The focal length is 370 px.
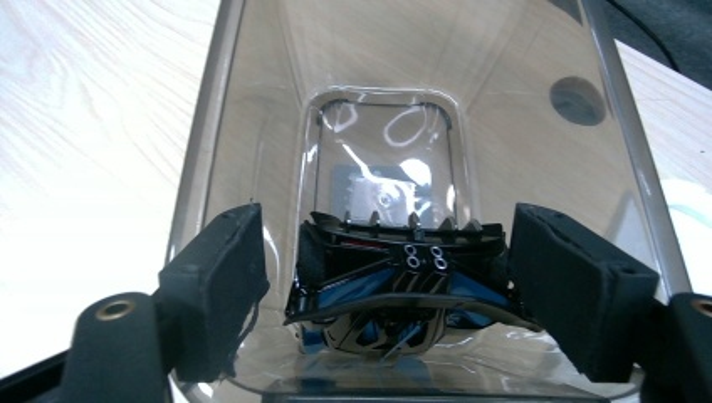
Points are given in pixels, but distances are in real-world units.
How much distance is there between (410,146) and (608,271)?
0.23m

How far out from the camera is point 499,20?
33.1 cm

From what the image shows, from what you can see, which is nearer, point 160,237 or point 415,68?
point 160,237

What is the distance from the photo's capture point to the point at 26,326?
225 mm

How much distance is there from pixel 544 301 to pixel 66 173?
0.32 meters

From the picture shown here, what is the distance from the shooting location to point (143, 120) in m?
0.28

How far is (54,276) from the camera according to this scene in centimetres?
23.6

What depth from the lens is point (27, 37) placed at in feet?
1.02

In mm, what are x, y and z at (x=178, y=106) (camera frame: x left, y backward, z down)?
(140, -288, -75)

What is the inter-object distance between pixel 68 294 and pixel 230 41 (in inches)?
7.89

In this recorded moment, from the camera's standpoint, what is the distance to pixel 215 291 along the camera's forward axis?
6.6cm

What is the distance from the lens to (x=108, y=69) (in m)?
0.30

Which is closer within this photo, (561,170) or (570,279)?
(570,279)

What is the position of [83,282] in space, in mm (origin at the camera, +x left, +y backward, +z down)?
(177, -235, 53)

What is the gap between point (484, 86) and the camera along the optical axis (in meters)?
0.30

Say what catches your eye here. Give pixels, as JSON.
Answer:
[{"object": "dark foil packet", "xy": [400, 281]}, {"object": "clear container", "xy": [402, 108]}]

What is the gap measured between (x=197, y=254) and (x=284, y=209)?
0.19 metres

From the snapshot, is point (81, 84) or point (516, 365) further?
point (81, 84)
